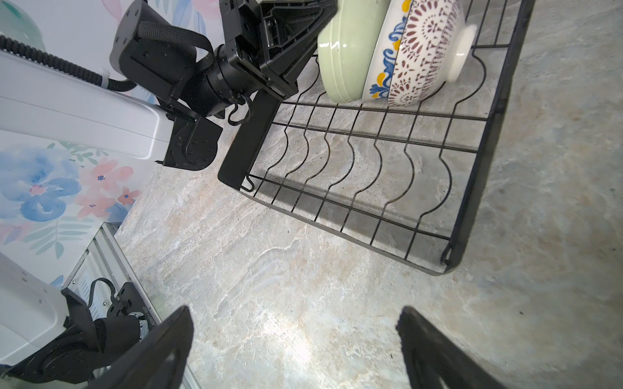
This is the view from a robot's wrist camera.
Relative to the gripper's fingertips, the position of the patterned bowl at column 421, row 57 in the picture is higher.
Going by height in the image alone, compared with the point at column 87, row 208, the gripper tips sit lower.
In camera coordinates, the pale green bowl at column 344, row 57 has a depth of 22.4 cm.
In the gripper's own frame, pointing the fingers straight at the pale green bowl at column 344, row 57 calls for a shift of 4.5 cm right and 10.5 cm up.
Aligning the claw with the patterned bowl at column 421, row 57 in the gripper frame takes 12.0 cm right and 10.5 cm up.
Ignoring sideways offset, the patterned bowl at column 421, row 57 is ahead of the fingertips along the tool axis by 18.6 cm.
